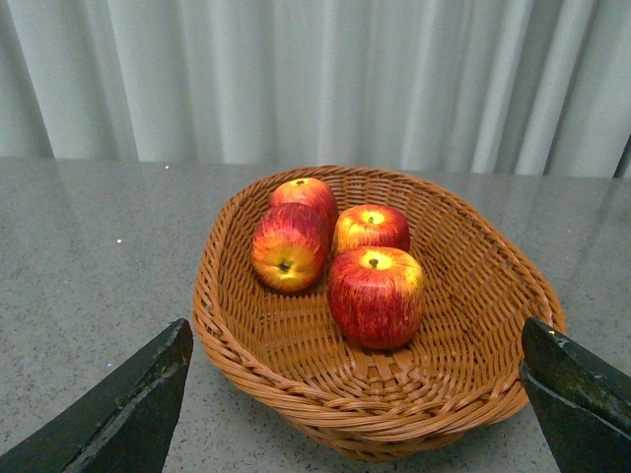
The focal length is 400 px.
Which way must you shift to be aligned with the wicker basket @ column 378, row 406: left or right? right
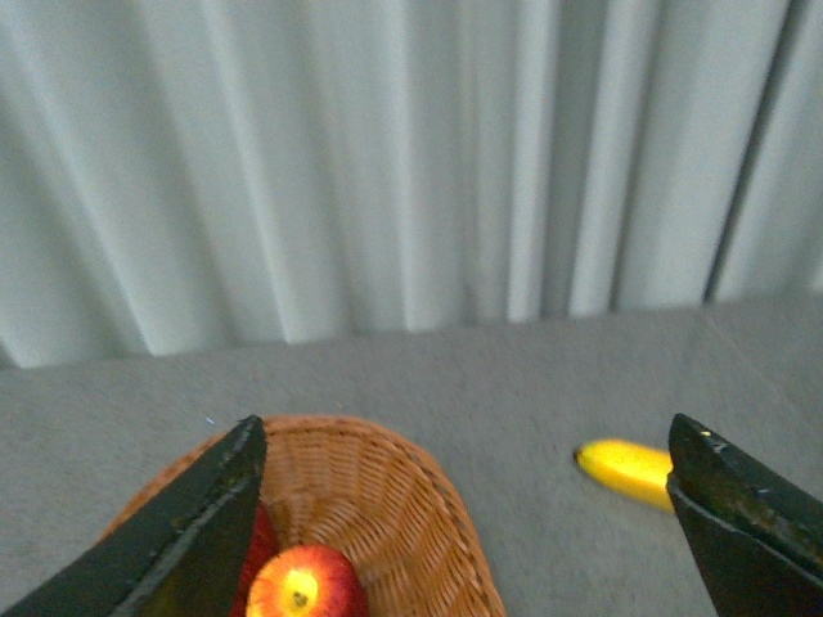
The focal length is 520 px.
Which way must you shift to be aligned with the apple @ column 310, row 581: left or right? left
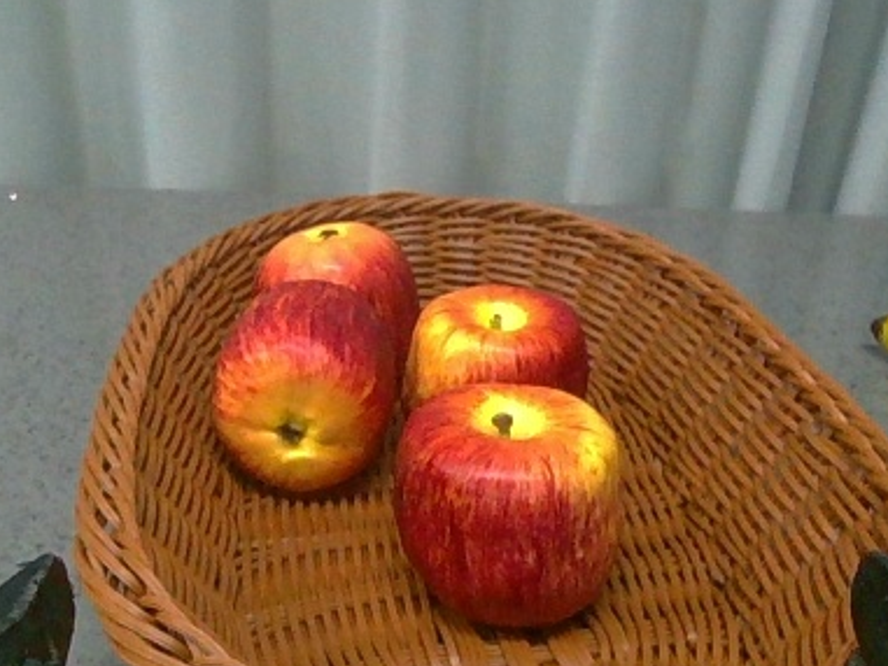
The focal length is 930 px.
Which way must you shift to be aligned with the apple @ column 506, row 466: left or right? right
